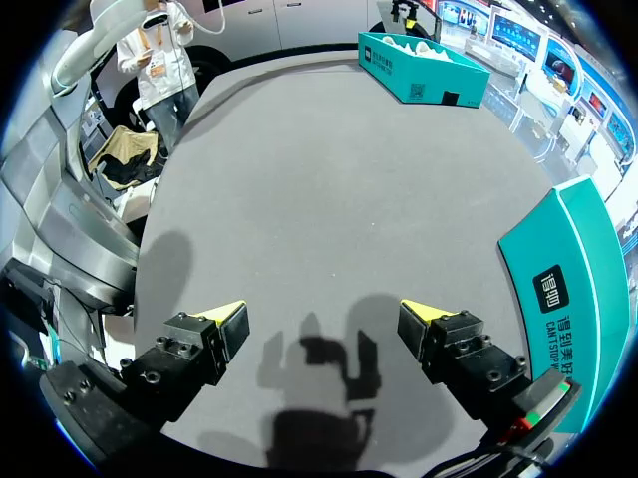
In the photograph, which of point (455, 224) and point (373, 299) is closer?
point (373, 299)

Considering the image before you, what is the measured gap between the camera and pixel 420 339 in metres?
0.08

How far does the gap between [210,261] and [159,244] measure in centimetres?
13.5

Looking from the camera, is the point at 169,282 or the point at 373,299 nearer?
the point at 373,299

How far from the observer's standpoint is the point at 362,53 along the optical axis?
1.761ft

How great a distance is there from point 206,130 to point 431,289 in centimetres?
59.6

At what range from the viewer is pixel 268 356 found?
21.0 cm

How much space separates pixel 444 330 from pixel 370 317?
17.3 centimetres

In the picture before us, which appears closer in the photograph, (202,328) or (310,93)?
(202,328)

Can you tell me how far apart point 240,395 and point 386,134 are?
490mm

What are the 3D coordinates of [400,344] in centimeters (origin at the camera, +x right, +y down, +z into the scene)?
(9.0, 13.1, 20.5)

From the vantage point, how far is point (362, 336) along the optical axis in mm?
215

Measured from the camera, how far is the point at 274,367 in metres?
0.20

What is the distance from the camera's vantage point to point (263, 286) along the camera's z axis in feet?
0.83

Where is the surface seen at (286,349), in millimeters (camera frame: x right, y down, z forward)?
(-40, 137, 214)

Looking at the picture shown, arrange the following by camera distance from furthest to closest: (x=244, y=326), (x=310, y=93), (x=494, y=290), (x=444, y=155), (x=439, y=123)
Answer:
(x=310, y=93)
(x=439, y=123)
(x=444, y=155)
(x=494, y=290)
(x=244, y=326)

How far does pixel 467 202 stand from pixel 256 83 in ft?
2.38

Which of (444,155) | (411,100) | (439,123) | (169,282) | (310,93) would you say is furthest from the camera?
(310,93)

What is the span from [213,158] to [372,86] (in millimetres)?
475

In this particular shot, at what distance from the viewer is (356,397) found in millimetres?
179

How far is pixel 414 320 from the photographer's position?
0.09 metres

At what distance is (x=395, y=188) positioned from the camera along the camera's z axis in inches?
12.17

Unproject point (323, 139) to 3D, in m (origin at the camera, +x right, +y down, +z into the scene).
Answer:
(0.004, -0.172, 0.378)
